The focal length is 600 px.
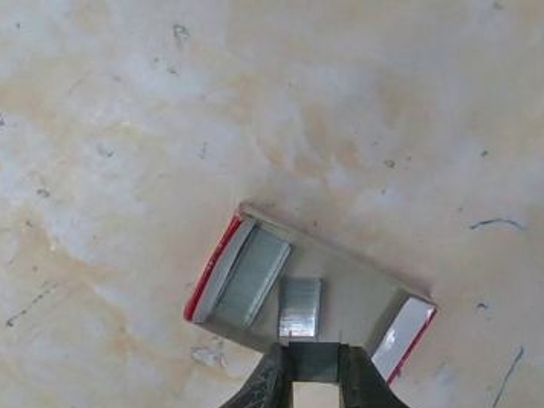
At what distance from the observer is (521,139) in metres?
0.176

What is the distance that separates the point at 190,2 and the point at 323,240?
7.5 centimetres

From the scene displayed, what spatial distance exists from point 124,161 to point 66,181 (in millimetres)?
18

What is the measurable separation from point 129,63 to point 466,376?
0.470ft

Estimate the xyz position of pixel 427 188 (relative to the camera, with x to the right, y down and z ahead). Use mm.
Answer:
(47, -5, 179)

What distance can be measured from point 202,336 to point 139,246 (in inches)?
1.35

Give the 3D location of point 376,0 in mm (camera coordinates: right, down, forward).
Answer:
(29, -55, 168)

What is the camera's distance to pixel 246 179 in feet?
0.585

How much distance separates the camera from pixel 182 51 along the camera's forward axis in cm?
17.1

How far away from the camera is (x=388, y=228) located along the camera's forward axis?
182 mm

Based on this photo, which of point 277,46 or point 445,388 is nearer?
point 277,46

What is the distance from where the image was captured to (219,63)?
0.172 metres

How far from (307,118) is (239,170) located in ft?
0.081

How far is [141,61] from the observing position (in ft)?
0.563

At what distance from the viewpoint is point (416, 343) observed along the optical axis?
0.589 feet

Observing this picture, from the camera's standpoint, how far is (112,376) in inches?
7.57

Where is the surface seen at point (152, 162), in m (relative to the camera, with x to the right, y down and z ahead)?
(-0.034, -0.011, 0.177)

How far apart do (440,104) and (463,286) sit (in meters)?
0.058

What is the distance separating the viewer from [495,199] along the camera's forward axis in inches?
7.08
